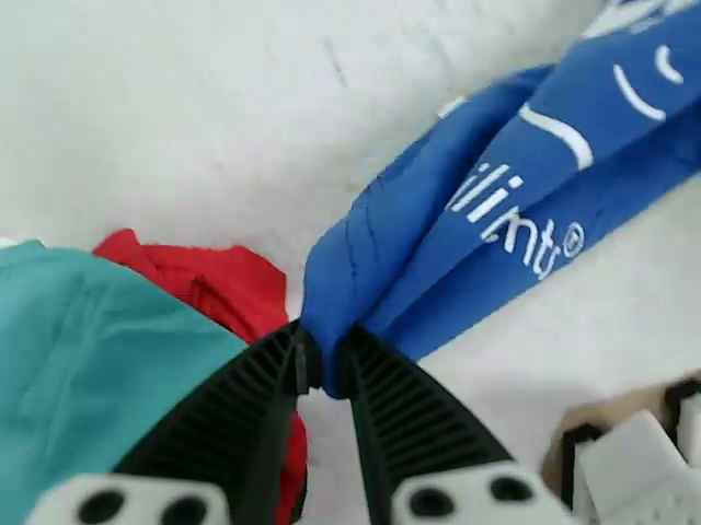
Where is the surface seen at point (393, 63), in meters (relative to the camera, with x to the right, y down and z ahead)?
(0.021, -0.095, 0.236)

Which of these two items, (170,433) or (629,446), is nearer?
(170,433)

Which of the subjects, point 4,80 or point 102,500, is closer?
point 102,500

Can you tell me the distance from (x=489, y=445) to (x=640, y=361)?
205 millimetres

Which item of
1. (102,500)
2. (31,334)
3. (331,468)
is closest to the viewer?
(102,500)

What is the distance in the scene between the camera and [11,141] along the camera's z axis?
0.289 m

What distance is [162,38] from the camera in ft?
0.839

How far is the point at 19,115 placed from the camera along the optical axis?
0.930ft

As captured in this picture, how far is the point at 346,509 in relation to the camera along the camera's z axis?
310 mm

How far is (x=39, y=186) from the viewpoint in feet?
0.957

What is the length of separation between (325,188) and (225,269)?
0.067 meters

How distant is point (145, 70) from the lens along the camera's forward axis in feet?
0.858

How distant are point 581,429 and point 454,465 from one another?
0.222m

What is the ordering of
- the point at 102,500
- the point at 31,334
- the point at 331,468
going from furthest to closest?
1. the point at 331,468
2. the point at 31,334
3. the point at 102,500

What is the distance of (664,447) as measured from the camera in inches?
8.74

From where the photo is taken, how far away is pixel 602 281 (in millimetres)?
243

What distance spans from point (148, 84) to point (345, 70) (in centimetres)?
10.7

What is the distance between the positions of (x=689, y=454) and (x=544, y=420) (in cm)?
6.7

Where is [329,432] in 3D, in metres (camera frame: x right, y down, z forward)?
(-0.013, 0.102, 0.297)

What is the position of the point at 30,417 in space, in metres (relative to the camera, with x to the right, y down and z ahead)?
(-0.138, 0.067, 0.214)

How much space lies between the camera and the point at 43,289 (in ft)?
0.762

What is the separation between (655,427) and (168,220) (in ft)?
0.886

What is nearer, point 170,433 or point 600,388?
point 170,433
